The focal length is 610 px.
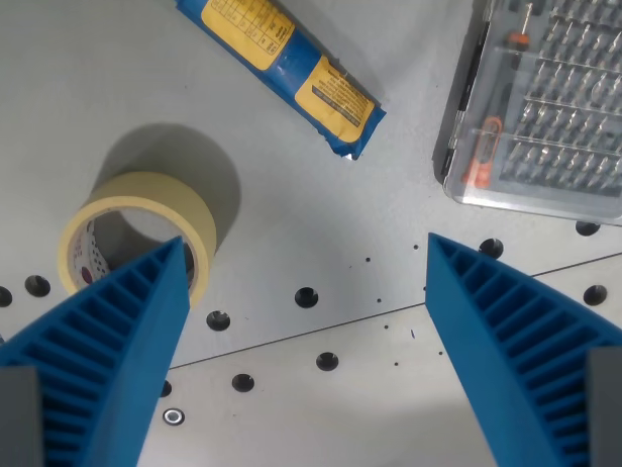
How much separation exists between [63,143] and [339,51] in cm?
19.1

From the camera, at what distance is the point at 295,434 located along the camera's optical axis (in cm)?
51.0

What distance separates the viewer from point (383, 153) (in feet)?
1.365

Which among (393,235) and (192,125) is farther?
(393,235)

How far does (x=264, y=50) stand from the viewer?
36.0cm

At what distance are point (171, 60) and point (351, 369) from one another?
0.875 feet

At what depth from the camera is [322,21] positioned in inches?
15.07

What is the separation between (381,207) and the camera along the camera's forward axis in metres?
0.432

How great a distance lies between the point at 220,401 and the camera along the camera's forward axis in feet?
1.624

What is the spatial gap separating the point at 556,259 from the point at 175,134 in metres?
0.287

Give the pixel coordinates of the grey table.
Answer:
(317, 297)

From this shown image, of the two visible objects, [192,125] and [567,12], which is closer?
[567,12]

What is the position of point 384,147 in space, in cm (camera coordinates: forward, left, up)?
(41.4, -5.0, 5.9)

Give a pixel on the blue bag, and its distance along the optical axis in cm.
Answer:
[281,62], 36.3 cm

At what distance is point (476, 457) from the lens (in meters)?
0.523

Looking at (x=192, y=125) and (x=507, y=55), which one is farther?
(x=192, y=125)

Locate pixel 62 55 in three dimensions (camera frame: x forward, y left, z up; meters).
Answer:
(0.385, 0.155, 0.111)

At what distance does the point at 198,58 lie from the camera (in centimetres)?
38.9

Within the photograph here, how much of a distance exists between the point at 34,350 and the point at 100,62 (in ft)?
1.059
